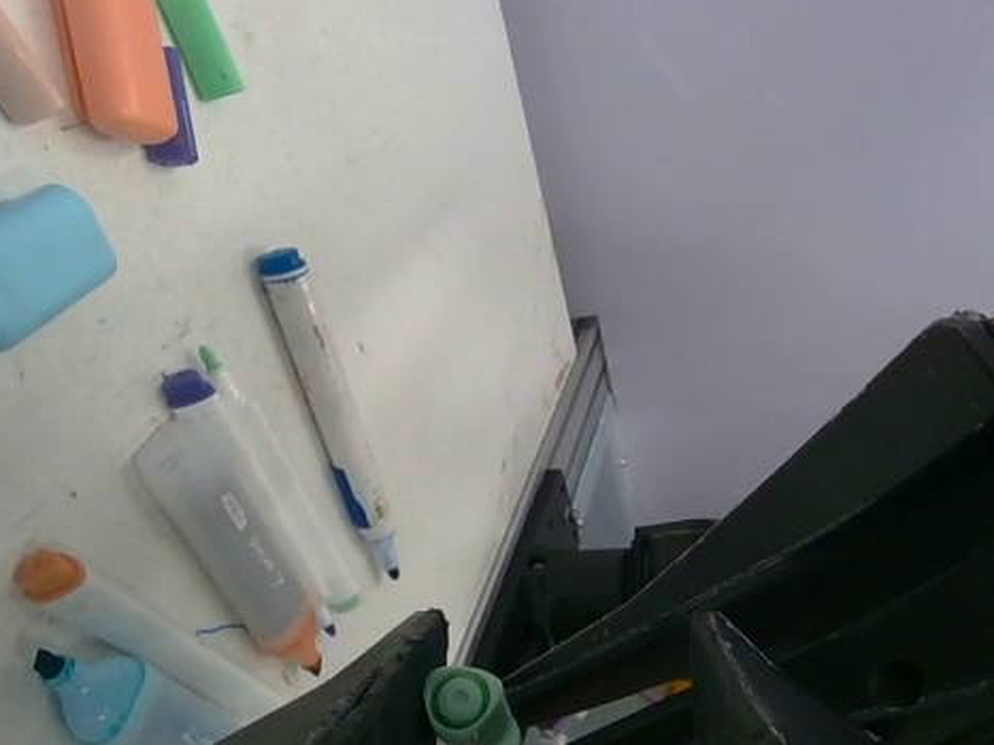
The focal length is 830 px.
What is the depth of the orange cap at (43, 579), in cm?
17.5
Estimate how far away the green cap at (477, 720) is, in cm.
12.3
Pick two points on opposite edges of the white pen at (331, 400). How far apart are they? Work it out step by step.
Actual size ≈ 13.7 cm
Opposite edges: (275, 249), (396, 577)
Size in the image = √((396 − 275)² + (577 − 249)²) = 350 px
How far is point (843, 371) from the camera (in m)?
0.709
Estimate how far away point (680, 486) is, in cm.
80.9
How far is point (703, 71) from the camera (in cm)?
58.3
